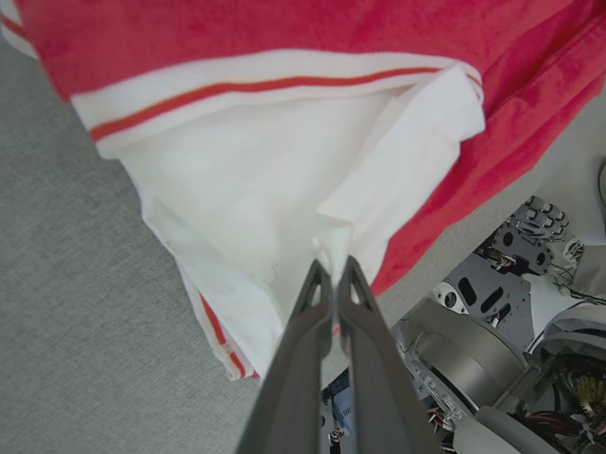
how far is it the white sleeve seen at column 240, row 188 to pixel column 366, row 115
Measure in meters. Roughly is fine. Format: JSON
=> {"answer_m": 0.07}
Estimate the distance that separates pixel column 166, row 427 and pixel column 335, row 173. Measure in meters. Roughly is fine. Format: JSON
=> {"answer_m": 0.15}
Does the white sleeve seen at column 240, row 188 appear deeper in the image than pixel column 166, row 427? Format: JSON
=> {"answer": false}
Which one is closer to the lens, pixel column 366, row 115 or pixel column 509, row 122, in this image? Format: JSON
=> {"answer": "pixel column 366, row 115"}
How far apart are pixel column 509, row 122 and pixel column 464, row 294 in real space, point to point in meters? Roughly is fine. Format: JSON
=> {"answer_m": 0.37}
